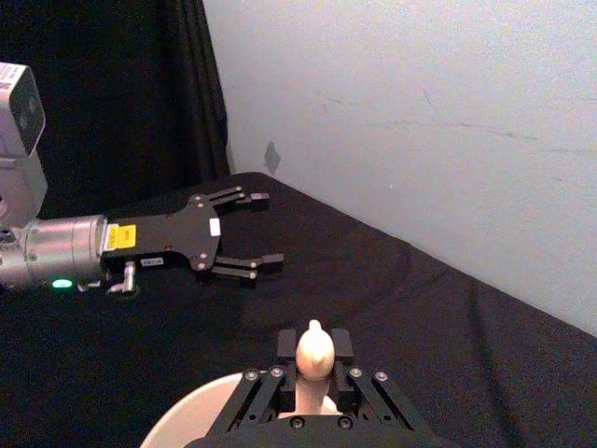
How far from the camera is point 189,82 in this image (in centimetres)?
84.0

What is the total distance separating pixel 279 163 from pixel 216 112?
247mm

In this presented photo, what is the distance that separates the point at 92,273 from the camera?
0.976ft

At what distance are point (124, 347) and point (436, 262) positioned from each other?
380 millimetres

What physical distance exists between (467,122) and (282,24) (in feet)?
1.216

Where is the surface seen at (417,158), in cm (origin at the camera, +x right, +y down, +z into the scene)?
(15.4, -8.4, 46.7)

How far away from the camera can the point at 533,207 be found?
367mm

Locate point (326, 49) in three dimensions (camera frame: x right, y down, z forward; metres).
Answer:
(0.045, -0.257, 0.538)

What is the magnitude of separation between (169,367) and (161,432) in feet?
0.450

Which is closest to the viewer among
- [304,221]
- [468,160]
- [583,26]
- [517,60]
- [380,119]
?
[583,26]

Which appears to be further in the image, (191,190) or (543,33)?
(191,190)

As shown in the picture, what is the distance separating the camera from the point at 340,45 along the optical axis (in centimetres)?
51.4

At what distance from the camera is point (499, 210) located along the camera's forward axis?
39.9cm

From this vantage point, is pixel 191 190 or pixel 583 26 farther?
pixel 191 190

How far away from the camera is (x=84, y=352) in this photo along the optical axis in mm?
380

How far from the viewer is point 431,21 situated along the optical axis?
1.288 feet

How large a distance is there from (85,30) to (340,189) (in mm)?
610

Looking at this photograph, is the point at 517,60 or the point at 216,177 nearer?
the point at 517,60

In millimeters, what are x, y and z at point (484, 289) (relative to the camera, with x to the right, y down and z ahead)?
(216, 75, 419)

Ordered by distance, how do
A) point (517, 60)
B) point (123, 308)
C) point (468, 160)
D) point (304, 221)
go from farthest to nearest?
point (304, 221) → point (123, 308) → point (468, 160) → point (517, 60)

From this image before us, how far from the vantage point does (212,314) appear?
423 millimetres

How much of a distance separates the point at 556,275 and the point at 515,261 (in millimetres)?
41

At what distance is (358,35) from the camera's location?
1.580ft
